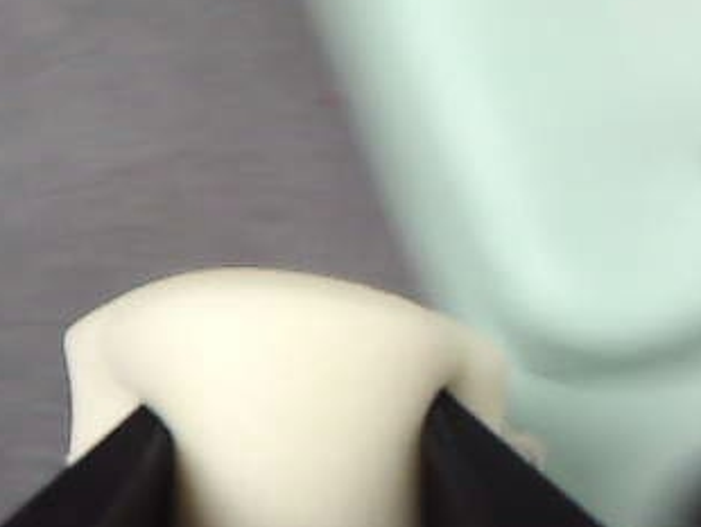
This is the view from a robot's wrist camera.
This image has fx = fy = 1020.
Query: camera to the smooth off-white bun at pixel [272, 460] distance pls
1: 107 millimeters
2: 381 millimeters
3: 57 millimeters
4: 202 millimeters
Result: 1
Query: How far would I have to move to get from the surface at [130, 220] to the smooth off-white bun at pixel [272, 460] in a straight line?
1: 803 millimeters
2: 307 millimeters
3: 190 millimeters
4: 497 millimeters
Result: 3
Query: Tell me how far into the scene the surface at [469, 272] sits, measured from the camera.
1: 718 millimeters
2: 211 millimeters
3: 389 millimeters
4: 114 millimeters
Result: 2
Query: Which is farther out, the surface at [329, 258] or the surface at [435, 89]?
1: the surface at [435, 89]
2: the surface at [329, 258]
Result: 2
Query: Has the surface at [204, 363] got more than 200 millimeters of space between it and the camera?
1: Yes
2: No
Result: 2
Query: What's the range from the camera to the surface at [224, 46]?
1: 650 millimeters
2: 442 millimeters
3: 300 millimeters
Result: 3
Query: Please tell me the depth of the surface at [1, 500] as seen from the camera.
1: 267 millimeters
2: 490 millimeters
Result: 1
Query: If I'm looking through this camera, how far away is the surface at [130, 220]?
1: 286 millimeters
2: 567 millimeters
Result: 1
